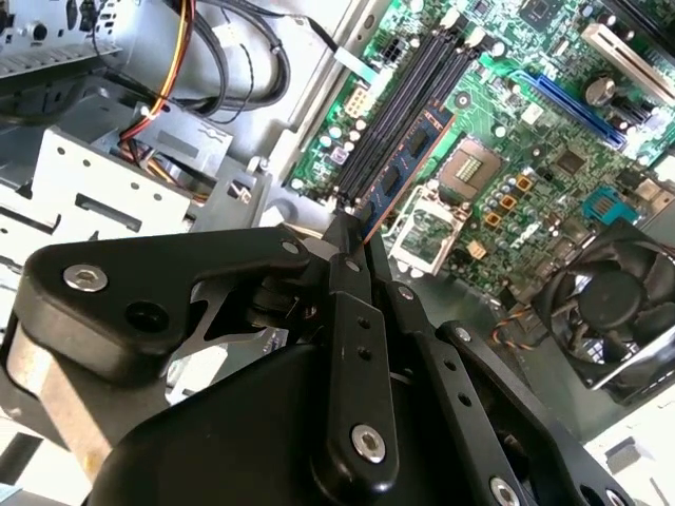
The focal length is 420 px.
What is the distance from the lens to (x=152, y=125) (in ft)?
0.865

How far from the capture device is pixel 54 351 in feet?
0.214

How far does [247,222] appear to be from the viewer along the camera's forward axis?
260mm

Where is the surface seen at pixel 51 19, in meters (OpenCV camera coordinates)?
(-0.144, -0.118, 0.209)

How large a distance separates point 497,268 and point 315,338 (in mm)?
325

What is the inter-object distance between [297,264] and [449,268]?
29.4 cm

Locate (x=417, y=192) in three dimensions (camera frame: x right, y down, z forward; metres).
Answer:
(0.065, -0.048, 0.337)

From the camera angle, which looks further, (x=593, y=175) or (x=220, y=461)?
(x=593, y=175)

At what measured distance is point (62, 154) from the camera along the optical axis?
16.9 centimetres

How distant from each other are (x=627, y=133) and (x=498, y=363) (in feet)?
0.947

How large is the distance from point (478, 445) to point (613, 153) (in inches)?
13.48

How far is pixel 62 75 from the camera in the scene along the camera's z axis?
0.714 ft

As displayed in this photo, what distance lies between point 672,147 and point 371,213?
0.317 meters

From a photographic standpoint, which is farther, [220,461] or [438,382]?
[438,382]

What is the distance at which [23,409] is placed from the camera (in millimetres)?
73

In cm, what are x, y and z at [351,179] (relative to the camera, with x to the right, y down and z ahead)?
(1.2, -5.7, 32.7)

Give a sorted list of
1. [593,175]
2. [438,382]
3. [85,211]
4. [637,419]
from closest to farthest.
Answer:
[438,382], [85,211], [637,419], [593,175]

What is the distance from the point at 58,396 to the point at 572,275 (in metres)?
0.339

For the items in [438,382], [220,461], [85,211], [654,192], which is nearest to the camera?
[220,461]

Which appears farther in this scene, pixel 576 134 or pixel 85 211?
pixel 576 134

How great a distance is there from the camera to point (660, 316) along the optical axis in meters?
0.247

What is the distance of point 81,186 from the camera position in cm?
17.7

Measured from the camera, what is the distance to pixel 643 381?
0.257m
